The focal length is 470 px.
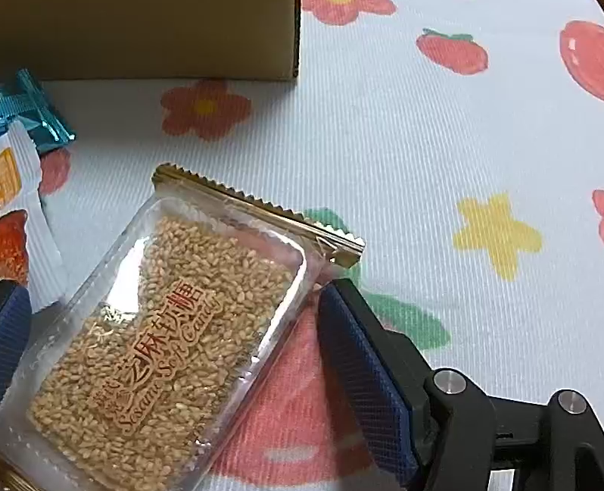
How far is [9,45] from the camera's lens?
0.151 m

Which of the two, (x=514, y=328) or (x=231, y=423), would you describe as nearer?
(x=231, y=423)

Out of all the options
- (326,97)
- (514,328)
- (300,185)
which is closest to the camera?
(514,328)

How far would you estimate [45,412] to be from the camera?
3.79 inches

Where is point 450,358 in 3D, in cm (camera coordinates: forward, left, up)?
(12.4, -4.3, -3.2)

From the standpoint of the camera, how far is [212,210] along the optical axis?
0.121m

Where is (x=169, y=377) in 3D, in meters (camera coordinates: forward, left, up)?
(0.102, 0.029, -0.031)

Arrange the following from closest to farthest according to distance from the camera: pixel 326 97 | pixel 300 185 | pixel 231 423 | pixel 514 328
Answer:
pixel 231 423
pixel 514 328
pixel 300 185
pixel 326 97

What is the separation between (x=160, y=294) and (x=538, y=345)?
0.110 meters

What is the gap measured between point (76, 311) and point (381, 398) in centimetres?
7.5

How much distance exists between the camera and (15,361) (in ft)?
0.305

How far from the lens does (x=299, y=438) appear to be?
112mm

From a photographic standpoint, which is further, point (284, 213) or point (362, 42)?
point (362, 42)

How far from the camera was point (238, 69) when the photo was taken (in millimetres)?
169

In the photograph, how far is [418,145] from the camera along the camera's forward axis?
0.162 m

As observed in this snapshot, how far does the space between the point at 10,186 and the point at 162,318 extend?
71mm

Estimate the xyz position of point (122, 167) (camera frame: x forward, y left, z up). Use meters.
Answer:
(0.150, 0.062, 0.027)

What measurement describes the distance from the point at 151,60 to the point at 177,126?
0.031 m

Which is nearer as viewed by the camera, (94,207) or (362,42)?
(94,207)

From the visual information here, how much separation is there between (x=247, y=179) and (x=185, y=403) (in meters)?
0.077

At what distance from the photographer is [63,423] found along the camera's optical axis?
0.314ft

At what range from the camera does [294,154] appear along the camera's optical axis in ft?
0.516

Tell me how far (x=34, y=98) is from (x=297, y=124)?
0.328ft
